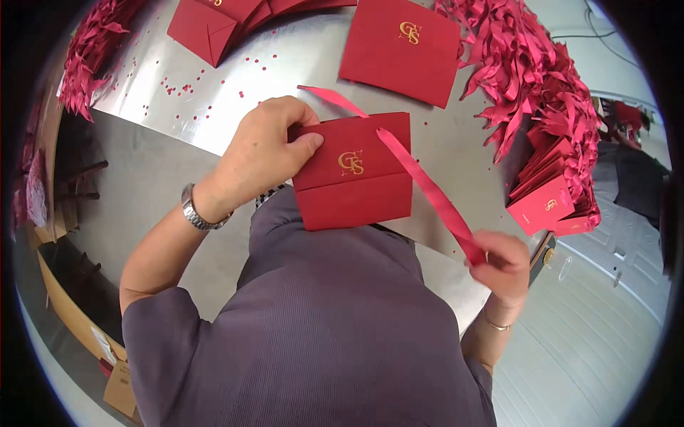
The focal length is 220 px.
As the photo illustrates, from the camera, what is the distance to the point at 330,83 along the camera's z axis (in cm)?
23.1

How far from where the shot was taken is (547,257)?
40.1cm

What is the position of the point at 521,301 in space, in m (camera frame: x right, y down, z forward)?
(0.230, 0.101, 0.203)

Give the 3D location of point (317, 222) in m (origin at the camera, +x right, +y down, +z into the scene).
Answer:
(-0.035, -0.003, 0.273)

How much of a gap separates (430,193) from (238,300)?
216mm

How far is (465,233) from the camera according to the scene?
199mm

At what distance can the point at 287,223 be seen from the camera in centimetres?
30.0

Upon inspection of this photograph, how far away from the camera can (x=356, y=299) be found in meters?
0.195

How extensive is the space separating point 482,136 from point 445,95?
0.358 feet

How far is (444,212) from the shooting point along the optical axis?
0.207m

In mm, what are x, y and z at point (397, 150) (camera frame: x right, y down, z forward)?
(52, -75, 207)

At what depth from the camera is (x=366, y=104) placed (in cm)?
24.6

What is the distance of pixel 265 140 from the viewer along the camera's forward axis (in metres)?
0.160

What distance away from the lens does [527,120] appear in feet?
0.935
